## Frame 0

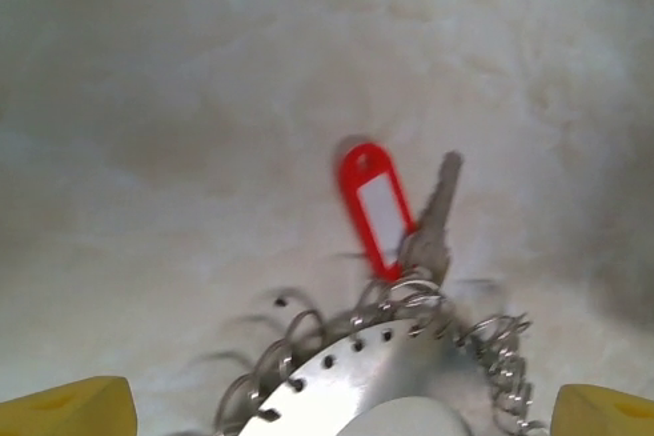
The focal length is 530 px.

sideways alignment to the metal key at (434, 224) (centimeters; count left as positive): -3
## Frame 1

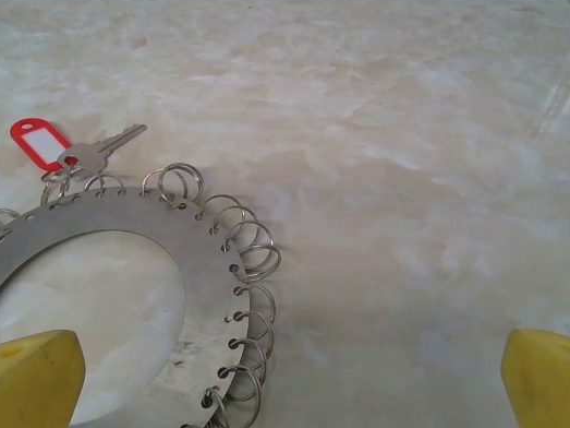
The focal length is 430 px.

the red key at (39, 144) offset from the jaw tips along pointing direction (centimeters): 17
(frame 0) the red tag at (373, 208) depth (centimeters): 18
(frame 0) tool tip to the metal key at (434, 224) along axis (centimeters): 10
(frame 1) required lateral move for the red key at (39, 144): left
